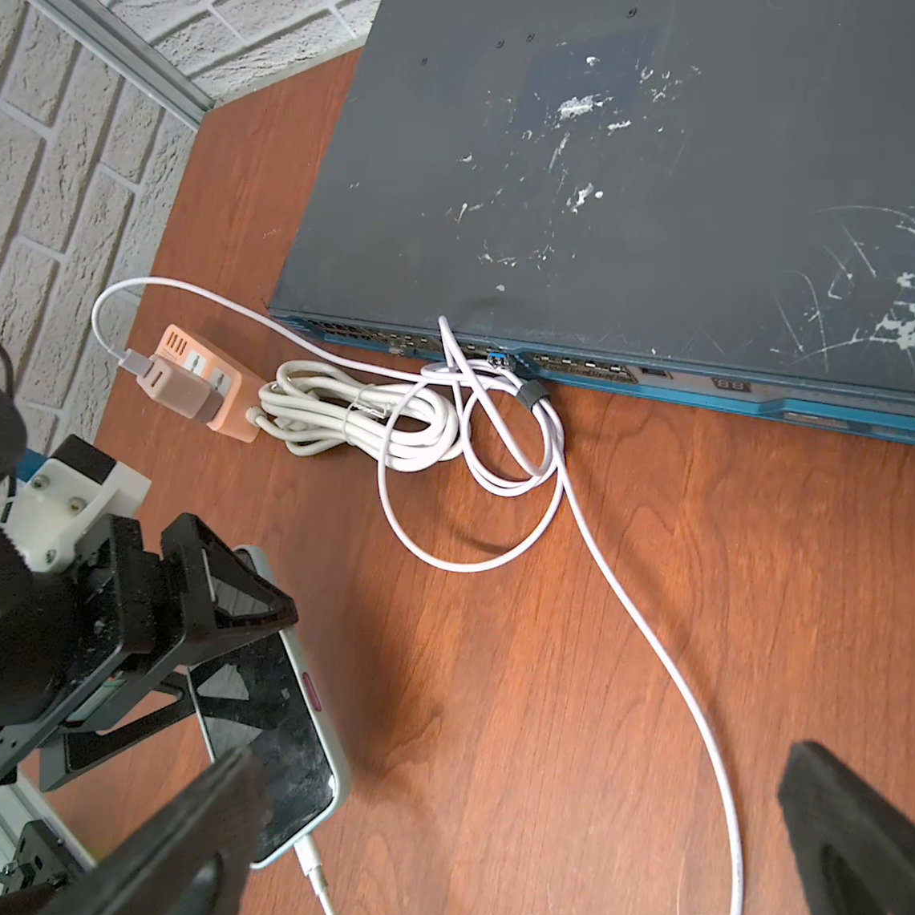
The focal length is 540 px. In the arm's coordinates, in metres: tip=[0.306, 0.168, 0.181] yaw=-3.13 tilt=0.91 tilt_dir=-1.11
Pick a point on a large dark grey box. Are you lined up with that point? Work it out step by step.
Large dark grey box: pixel (698, 165)
Where the gripper would land if lowered straight down: (721, 718)
Gap right in the picture ≈ 0.024 m (measured in the arm's xy plane; from this camera angle, the point appears left of the landing spot)
Gap up in the picture ≈ 0.231 m
Picture right, in the arm's axes = (cos(yaw), sin(yaw)) = (cos(-3.13), sin(-3.13)) = (-1.000, -0.012)
Picture up, in the arm's axes = (-sin(yaw), cos(yaw)) = (0.012, -1.000)
Move = gap right × picture right + gap up × picture up = 0.024 × (-1.000, -0.012) + 0.231 × (0.012, -1.000) = (-0.021, -0.231) m
Target = tip + move = (0.306, 0.168) + (-0.021, -0.231) = (0.285, -0.063) m
Distance to move = √((-0.021)² + (-0.231)²) = 0.232 m
Lined up (within 0.02 m)? 0.232 ≥ 0.02, so no
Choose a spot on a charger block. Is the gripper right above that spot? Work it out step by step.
Charger block: pixel (168, 383)
Where the gripper would land if lowered straight down: (721, 718)
Gap right in the picture ≈ -0.354 m
Gap up in the picture ≈ 0.204 m
Picture right, in the arm's axes = (cos(yaw), sin(yaw)) = (cos(-3.13), sin(-3.13)) = (-1.000, -0.012)
Picture up, in the arm's axes = (-sin(yaw), cos(yaw)) = (0.012, -1.000)
Move = gap right × picture right + gap up × picture up = -0.354 × (-1.000, -0.012) + 0.204 × (0.012, -1.000) = (0.356, -0.200) m
Target = tip + move = (0.306, 0.168) + (0.356, -0.200) = (0.662, -0.032) m
Distance to move = √(0.356² + (-0.200)²) = 0.408 m
Lined up (within 0.02 m)? 0.408 ≥ 0.02, so no
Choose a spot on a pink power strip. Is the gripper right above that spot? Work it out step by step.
Pink power strip: pixel (220, 398)
Where the gripper would land if lowered straight down: (721, 718)
Gap right in the picture ≈ -0.355 m
Gap up in the picture ≈ 0.209 m
Picture right, in the arm's axes = (cos(yaw), sin(yaw)) = (cos(-3.13), sin(-3.13)) = (-1.000, -0.012)
Picture up, in the arm's axes = (-sin(yaw), cos(yaw)) = (0.012, -1.000)
Move = gap right × picture right + gap up × picture up = -0.355 × (-1.000, -0.012) + 0.209 × (0.012, -1.000) = (0.358, -0.205) m
Target = tip + move = (0.306, 0.168) + (0.358, -0.205) = (0.664, -0.037) m
Distance to move = √(0.358² + (-0.205)²) = 0.413 m
Lined up (within 0.02 m)? 0.413 ≥ 0.02, so no
